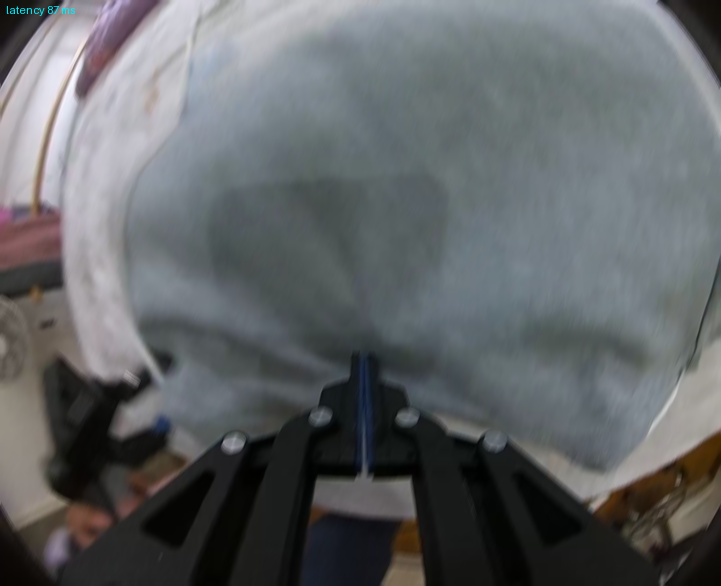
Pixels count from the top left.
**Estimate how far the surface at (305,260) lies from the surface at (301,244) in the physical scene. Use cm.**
Approx. 0.8 cm.

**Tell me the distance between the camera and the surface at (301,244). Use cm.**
Approx. 13.4 cm.

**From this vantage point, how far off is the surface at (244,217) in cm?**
Approx. 14.0 cm.

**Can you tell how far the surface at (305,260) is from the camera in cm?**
Approx. 13.4 cm.

